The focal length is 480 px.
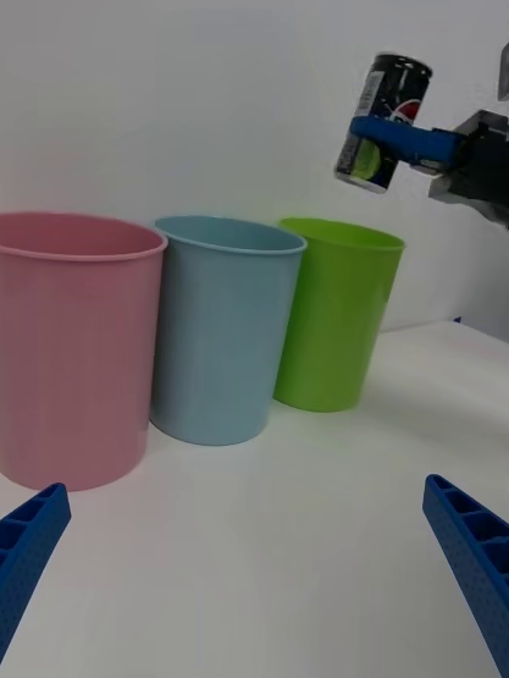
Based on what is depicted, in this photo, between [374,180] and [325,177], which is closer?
[374,180]

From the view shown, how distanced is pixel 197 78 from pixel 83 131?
0.141 metres

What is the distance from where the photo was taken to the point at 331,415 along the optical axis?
0.614m

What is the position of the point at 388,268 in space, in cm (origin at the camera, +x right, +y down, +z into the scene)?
(15.3, -8.1, 55.2)

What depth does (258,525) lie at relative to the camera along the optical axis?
41.8 cm

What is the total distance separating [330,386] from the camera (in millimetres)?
601

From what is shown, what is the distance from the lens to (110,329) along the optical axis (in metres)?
0.389

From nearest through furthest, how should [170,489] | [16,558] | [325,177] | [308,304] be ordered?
[16,558] → [170,489] → [308,304] → [325,177]

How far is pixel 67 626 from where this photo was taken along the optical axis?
0.312 m

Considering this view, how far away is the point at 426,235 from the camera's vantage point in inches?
35.51

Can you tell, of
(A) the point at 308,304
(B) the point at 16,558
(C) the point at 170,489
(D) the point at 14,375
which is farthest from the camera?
(A) the point at 308,304

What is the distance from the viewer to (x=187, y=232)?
0.577m

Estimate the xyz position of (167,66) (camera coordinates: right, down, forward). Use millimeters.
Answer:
(-91, -285, 511)

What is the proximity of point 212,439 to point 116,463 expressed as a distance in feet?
0.368

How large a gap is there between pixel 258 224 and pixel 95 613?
44.4 cm

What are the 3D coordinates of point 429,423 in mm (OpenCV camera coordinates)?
(228, 110, 623)

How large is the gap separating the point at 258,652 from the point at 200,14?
587mm

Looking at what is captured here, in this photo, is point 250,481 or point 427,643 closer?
point 427,643

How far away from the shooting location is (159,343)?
19.50 inches

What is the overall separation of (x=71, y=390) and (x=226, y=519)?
6.88 inches

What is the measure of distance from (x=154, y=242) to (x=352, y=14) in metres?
0.423

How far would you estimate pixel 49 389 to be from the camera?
1.274ft

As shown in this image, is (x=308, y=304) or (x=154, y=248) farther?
(x=308, y=304)
